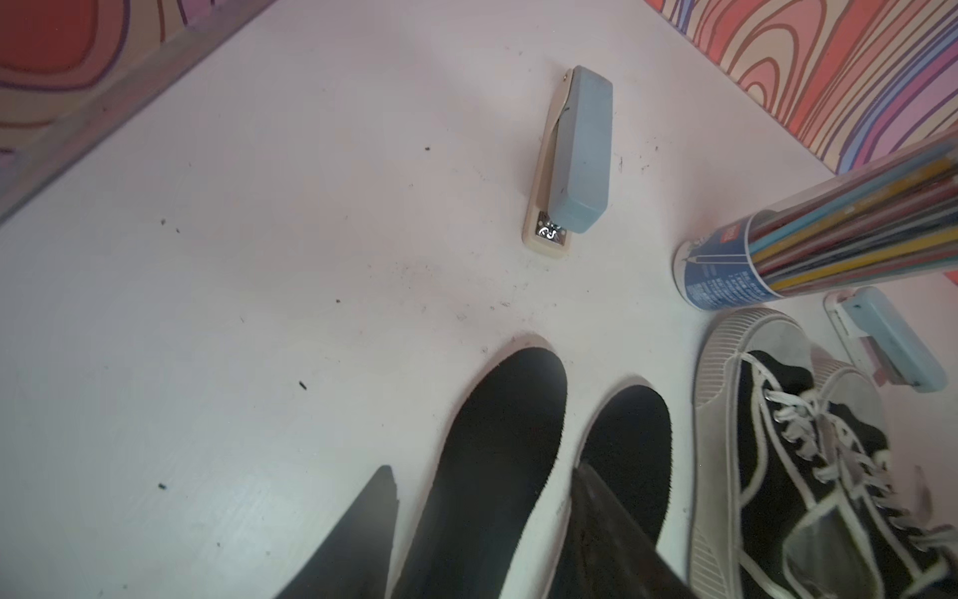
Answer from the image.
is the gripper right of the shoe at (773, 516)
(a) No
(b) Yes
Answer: (a)
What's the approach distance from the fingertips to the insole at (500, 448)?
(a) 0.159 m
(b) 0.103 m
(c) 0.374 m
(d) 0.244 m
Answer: (b)
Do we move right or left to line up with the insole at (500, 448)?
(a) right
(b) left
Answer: (a)
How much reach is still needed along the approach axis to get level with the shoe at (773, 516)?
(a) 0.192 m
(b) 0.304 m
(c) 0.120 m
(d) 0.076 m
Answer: (d)
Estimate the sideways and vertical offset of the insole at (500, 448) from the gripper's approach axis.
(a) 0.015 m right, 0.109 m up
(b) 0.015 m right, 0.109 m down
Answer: (b)
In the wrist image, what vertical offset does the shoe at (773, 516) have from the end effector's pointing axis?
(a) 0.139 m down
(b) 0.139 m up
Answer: (a)
